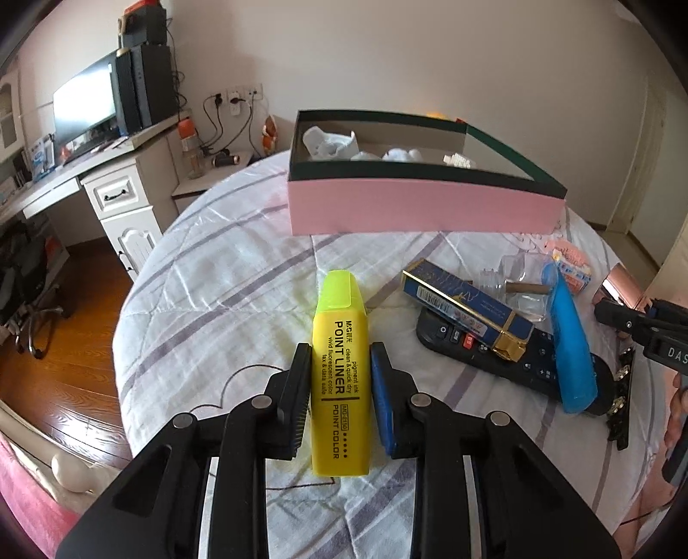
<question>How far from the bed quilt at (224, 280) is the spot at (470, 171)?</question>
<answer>19.7 cm</answer>
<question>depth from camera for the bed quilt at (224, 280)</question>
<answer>16.0 cm</answer>
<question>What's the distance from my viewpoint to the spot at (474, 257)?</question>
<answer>18.7 cm</answer>
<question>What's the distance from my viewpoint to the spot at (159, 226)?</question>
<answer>80.9 cm</answer>
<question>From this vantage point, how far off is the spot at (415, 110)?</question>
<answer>109.4 cm</answer>
